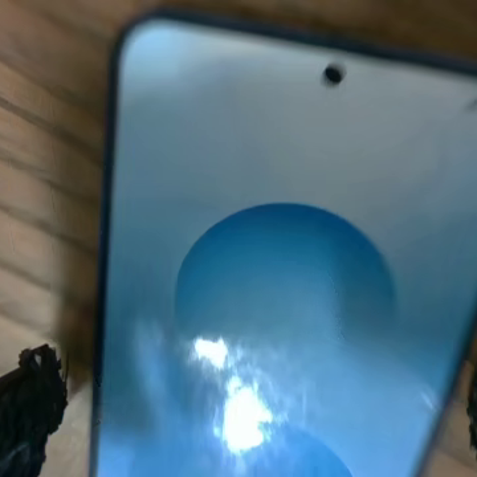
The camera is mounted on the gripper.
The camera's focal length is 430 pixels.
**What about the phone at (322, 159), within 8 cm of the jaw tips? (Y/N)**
Y

